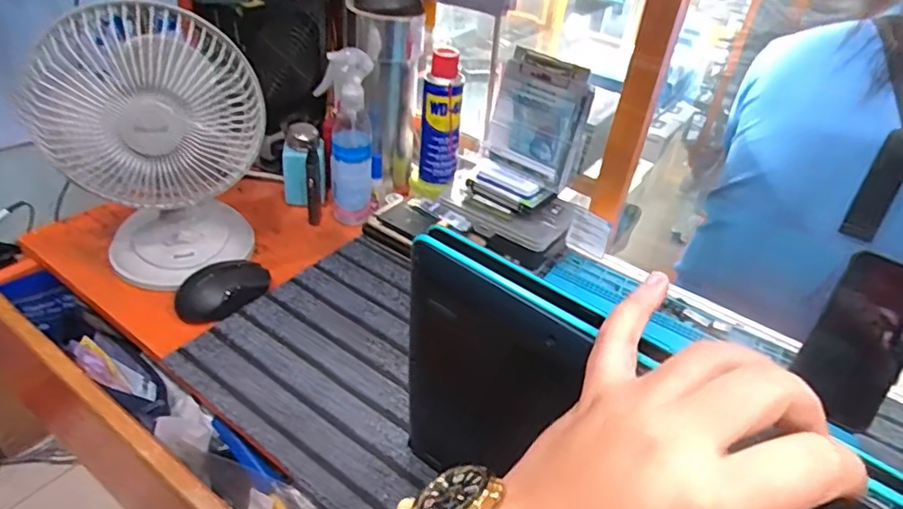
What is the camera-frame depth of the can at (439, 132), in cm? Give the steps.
Edge pixels: (451, 47), (431, 199)
Real size across the line of sight ≈ 19.7 cm
Size in pixels = sqrt((451 - 431)^2 + (199 - 47)^2) = 153 px
Focal length ≈ 570 px
Depth = focal length * real size / size in pixels = 570 * 19.7 / 153 = 73.4 cm
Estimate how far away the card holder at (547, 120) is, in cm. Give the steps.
Edge pixels: (585, 67), (551, 192)
Real size across the line of sight ≈ 15.1 cm
Size in pixels = sqrt((585 - 551)^2 + (192 - 67)^2) = 130 px
Depth = focal length * real size / size in pixels = 570 * 15.1 / 130 = 66.2 cm
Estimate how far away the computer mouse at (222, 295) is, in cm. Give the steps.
Edge pixels: (177, 315), (268, 270)
Real size across the line of sight ≈ 10.9 cm
Size in pixels = sqrt((268 - 177)^2 + (315 - 270)^2) = 102 px
Depth = focal length * real size / size in pixels = 570 * 10.9 / 102 = 60.9 cm
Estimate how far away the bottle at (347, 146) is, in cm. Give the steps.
Edge pixels: (345, 47), (344, 224)
Real size across the line of sight ≈ 22.2 cm
Size in pixels = sqrt((345 - 344)^2 + (224 - 47)^2) = 177 px
Depth = focal length * real size / size in pixels = 570 * 22.2 / 177 = 71.5 cm
